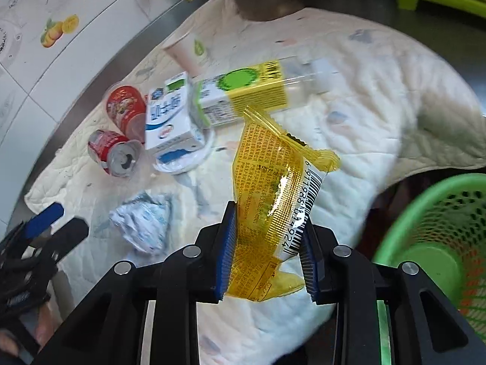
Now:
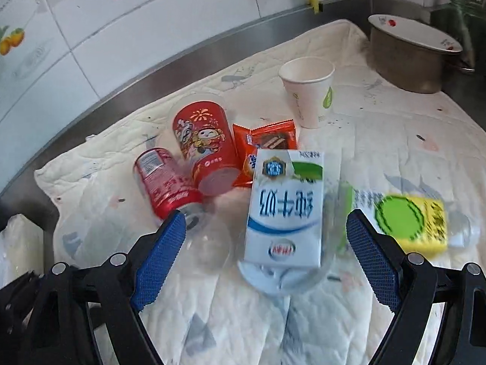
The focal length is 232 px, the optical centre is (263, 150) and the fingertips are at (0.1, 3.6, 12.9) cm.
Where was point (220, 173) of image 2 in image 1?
[137, 120]
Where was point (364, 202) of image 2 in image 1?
[210, 82]
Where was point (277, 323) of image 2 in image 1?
[190, 200]
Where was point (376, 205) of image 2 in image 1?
[219, 80]
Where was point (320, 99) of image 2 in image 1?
[190, 50]
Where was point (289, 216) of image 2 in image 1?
[168, 112]
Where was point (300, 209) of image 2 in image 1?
[173, 105]
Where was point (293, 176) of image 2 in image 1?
[168, 92]
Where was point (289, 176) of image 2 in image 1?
[165, 93]
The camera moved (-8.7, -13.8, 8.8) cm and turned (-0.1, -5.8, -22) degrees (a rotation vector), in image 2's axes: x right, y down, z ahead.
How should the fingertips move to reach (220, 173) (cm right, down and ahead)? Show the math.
In image 1: (137, 120)
Lens distortion: too large to triangulate
Depth by eye ≈ 25.0 cm
Right of the camera ≈ -4.8 cm
Down from the camera ≈ 2.6 cm
From the fingertips = (right, down, depth) − fingertips = (-4.8, 2.6, 25.0) − (0.1, 3.6, 12.9) = (-4.9, -1.0, 12.1) cm
Between the fingers? no
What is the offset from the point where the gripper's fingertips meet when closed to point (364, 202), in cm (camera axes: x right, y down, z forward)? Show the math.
In image 1: (210, 82)
Lens distortion: too large to triangulate
Depth by eye ≈ 17.9 cm
Right of the camera ≈ 8.5 cm
Down from the camera ≈ 4.4 cm
From the fingertips = (right, down, depth) − fingertips = (8.5, 4.4, 17.9) − (0.1, 3.6, 12.9) = (8.4, 0.8, 5.0) cm
Between the fingers? no
